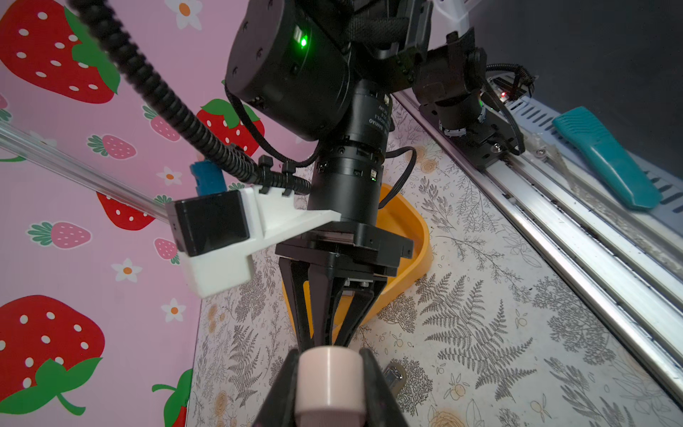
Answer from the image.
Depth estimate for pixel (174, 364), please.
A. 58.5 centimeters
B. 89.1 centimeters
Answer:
A
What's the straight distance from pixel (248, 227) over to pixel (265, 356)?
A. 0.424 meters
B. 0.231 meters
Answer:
A
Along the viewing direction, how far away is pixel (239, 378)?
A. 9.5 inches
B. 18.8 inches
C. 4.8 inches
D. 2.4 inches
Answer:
B
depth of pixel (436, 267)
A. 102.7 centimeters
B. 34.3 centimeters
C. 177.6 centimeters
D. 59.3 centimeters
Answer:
B
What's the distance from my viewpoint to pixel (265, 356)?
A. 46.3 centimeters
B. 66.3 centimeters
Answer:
A
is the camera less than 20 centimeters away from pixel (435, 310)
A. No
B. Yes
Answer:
A
